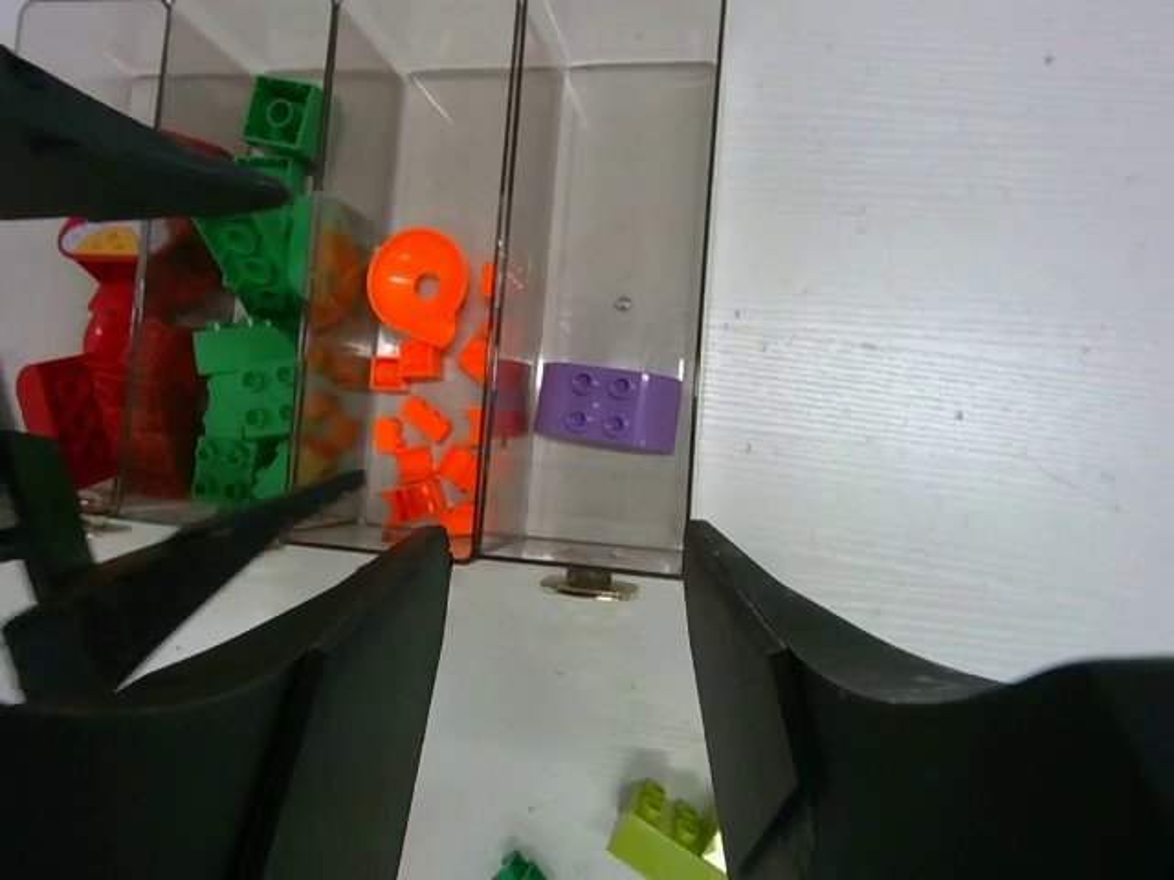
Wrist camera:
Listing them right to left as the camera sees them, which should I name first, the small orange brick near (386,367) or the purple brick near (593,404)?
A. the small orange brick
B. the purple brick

B. the purple brick

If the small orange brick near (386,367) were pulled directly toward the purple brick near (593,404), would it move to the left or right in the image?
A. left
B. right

B. right

